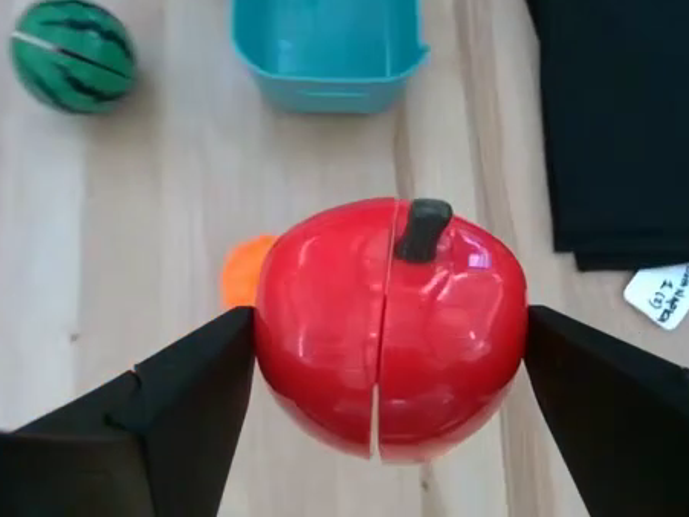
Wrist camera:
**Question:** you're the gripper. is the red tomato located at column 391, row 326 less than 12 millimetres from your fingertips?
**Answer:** No

